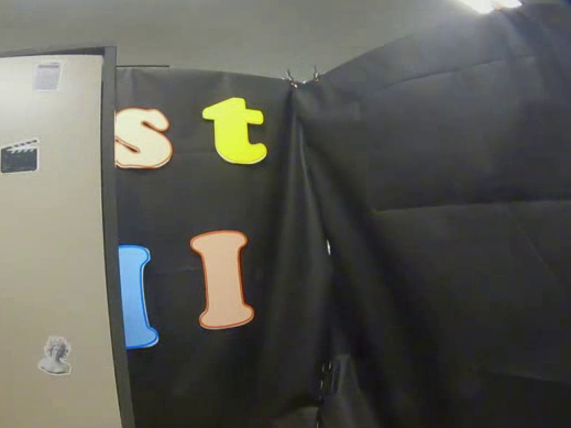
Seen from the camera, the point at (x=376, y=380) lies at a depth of 84.0cm.
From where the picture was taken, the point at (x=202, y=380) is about 86.1cm away.
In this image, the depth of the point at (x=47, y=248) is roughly 28.5cm.
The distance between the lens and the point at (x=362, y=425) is 82.8cm.
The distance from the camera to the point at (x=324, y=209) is 109.2cm.
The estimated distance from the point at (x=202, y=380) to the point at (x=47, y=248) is 76.0cm.
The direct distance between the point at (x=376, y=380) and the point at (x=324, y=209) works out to 57.9cm.
